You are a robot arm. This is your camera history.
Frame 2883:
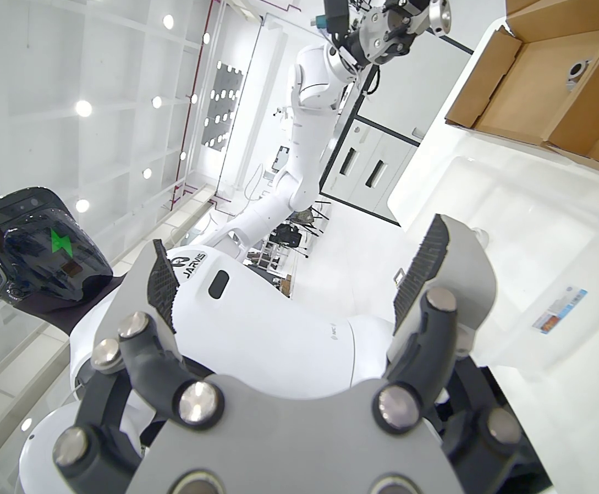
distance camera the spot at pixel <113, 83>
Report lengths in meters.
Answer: 3.73
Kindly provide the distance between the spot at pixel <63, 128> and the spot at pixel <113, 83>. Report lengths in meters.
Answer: 1.03
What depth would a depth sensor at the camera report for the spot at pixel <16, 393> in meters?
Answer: 3.42
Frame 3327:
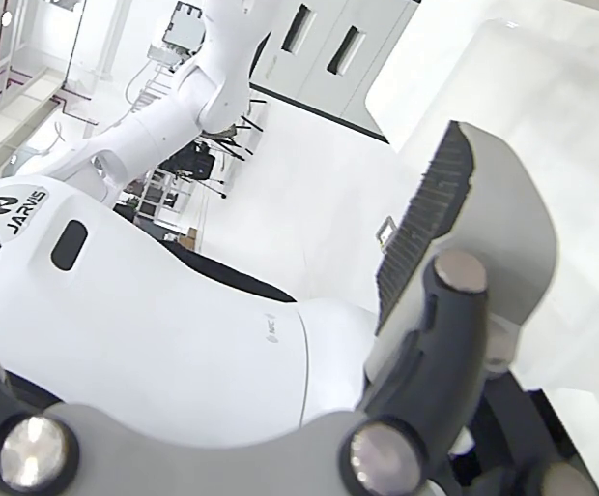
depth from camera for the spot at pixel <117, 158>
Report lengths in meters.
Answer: 0.56
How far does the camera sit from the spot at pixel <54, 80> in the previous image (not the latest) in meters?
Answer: 2.91
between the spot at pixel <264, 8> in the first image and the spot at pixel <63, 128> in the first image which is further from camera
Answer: spot at pixel <264, 8> in the first image
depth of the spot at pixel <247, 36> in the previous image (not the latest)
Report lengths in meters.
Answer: 5.42
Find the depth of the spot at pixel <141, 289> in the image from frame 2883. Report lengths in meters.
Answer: 0.10
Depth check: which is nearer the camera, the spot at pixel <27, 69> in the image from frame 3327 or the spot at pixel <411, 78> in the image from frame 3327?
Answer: spot at pixel <411, 78> in the image from frame 3327
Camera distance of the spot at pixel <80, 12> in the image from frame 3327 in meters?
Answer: 5.43
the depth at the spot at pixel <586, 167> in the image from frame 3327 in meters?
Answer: 0.45
